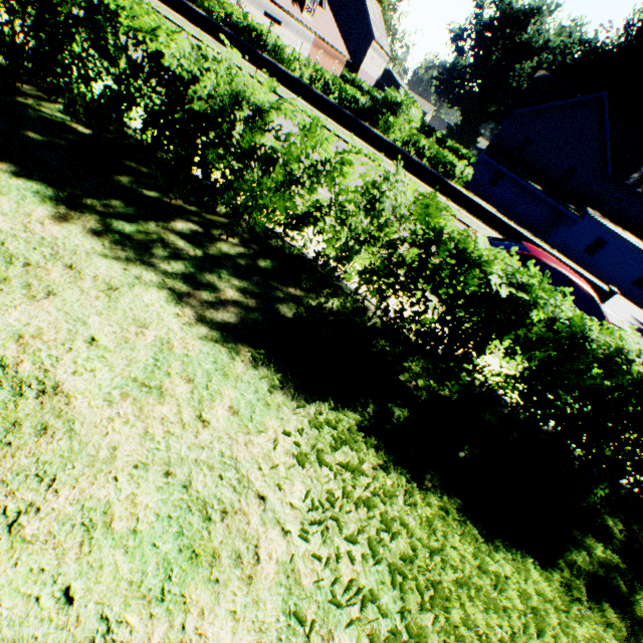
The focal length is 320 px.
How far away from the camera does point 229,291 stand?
12.3 ft

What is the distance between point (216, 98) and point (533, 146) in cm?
3738

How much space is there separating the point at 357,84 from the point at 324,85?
32.1 meters

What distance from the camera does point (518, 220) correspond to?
32.3 m

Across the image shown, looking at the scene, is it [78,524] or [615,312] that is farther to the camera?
[615,312]

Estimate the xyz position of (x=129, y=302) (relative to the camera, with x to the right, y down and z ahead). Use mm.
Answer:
(-1778, -172, 2971)

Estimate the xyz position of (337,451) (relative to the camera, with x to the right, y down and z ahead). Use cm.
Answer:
(14, 118, 290)

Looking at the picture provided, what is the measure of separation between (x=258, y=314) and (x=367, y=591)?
2.65 meters

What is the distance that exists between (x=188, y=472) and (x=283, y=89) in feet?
66.6

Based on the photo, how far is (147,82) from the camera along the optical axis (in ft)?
12.5

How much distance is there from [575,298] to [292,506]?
6846 mm

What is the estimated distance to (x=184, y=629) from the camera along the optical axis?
1.69 metres

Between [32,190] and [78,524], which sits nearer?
[78,524]

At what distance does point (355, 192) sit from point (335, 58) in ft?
152

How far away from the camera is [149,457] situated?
7.11ft

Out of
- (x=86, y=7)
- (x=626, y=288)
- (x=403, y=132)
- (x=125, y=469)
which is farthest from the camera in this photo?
(x=626, y=288)

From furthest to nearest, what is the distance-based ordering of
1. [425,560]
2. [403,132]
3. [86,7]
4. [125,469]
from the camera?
[403,132] > [86,7] > [425,560] > [125,469]

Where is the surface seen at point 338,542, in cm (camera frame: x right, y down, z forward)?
(12, 162, 236)

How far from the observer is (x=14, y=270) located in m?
2.66

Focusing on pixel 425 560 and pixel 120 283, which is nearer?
pixel 425 560

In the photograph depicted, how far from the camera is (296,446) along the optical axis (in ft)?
9.02

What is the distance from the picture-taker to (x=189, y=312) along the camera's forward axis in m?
3.23

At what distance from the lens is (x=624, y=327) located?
50.2 feet
